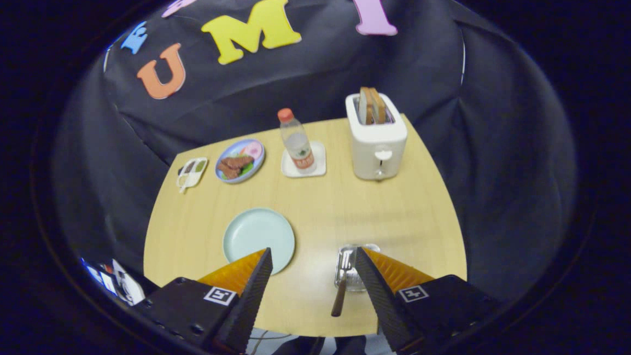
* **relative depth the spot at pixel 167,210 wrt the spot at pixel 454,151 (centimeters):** -15
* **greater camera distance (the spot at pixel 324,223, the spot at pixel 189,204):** spot at pixel 189,204
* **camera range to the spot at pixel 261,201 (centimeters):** 47
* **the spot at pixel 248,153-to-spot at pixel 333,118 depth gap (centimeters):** 16
